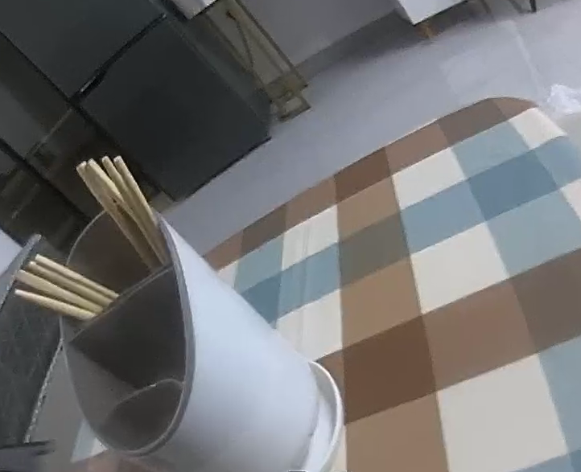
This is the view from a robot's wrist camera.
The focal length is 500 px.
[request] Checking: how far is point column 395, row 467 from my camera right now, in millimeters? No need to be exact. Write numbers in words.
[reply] Two hundred forty-seven millimetres
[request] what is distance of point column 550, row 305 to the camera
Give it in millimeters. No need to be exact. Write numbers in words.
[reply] Two hundred sixty-one millimetres
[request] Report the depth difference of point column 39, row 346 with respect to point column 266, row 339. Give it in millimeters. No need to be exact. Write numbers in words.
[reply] Seven hundred fifty-six millimetres
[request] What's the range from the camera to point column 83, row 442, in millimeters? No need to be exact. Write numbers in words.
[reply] Four hundred eighty-seven millimetres
